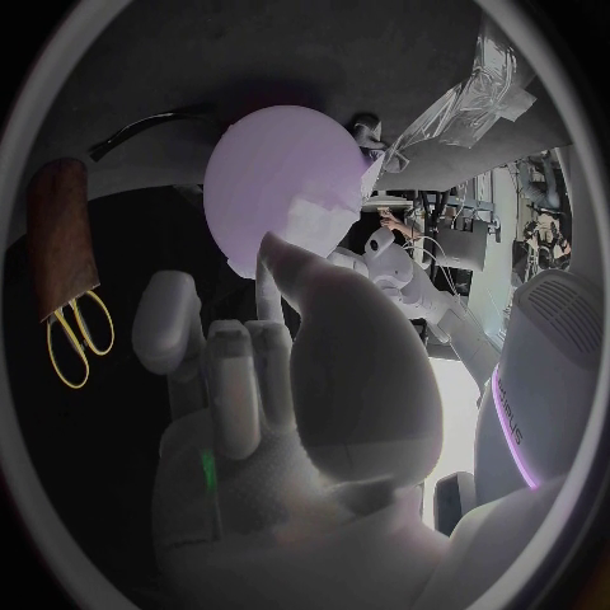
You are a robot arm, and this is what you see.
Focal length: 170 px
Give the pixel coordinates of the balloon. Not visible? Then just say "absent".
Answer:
(x=286, y=177)
